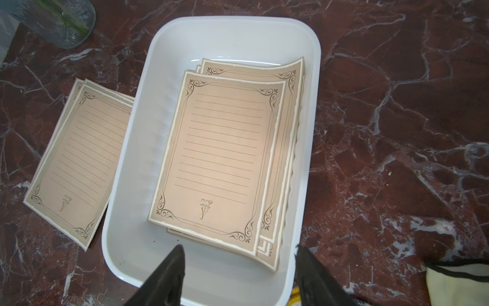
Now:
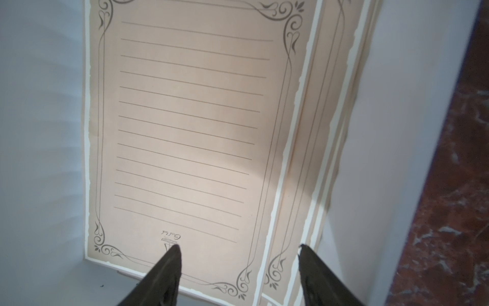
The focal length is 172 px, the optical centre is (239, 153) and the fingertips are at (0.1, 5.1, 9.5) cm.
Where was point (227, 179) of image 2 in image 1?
[241, 166]
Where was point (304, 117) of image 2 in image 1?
[279, 133]
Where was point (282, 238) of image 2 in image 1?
[271, 196]
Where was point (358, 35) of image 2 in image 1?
[297, 101]
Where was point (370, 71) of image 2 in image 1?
[300, 112]
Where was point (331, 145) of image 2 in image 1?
[291, 144]
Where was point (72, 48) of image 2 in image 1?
[171, 103]
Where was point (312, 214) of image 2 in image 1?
[285, 179]
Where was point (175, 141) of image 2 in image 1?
[215, 147]
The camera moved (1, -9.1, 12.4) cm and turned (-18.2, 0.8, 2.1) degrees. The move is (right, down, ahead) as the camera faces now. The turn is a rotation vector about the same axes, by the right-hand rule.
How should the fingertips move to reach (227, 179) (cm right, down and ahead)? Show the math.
In image 1: (241, 166)
Lens distortion: small
With the camera's turn undone = (241, 166) rotated by (18.2, -0.8, -2.1) degrees = (238, 110)
Disparity in y = 110 - 179 = -69 px
Pixels from centre = 110 - 153 = -43 px
Depth = (focal length × move down - pixels from centre × move ahead) / disparity = (172 × (-9.1) - (-43) × 12.4) / (-69) = (-1565.2 - (-533.2)) / (-69) = -1032 / (-69) = 15.0 cm
Right of the camera ≈ -1.0 cm
Down from the camera ≈ 2.1 cm
From the fingertips = (right, down, depth) - fingertips = (-1.0, 2.1, 15.0) - (0.1, 5.1, 9.5) = (-1.1, -3.0, 5.5) cm
Would the fingertips close on that exact spot? no
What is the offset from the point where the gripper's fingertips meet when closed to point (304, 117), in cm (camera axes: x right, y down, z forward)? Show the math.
In image 1: (279, 133)
Lens distortion: small
With the camera's turn undone = (279, 133) rotated by (18.2, -0.8, -2.1) degrees = (278, 72)
Disparity in y = 72 - 117 = -45 px
Pixels from centre = 72 - 153 = -81 px
Depth = (focal length × move down - pixels from centre × move ahead) / disparity = (172 × (-9.1) - (-81) × 12.4) / (-45) = (-1565.2 - (-1004.4)) / (-45) = -560.8 / (-45) = 12.5 cm
Right of the camera ≈ 4.8 cm
Down from the camera ≈ -2.5 cm
From the fingertips = (right, down, depth) - fingertips = (4.8, -2.5, 12.5) - (0.1, 5.1, 9.5) = (4.7, -7.6, 3.0) cm
Would the fingertips close on that exact spot? no
